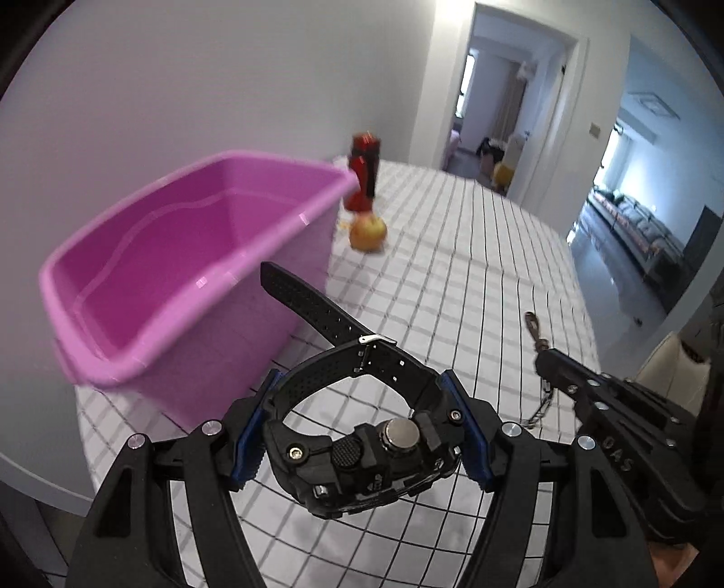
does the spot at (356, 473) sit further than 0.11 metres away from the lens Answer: No.
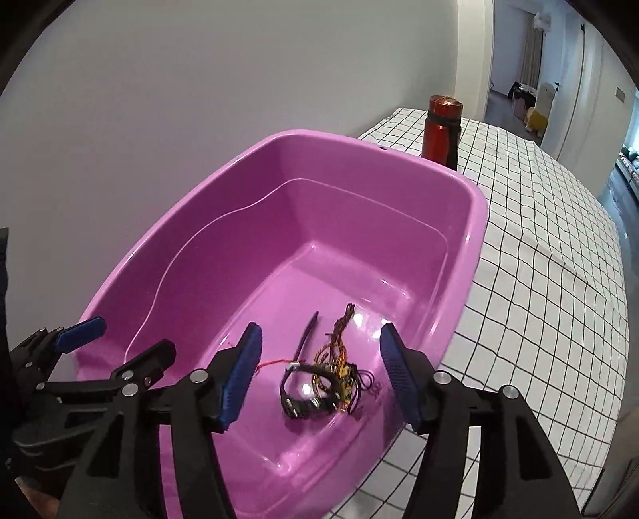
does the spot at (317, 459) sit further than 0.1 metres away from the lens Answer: Yes.
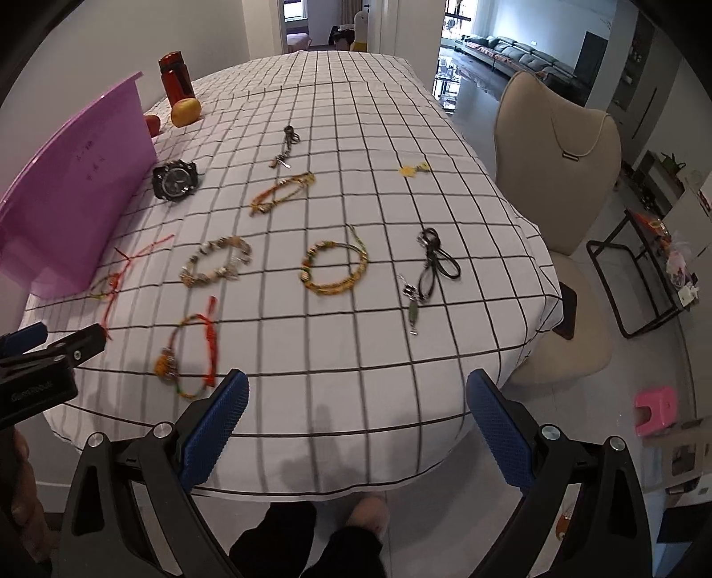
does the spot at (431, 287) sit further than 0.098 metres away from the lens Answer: Yes.
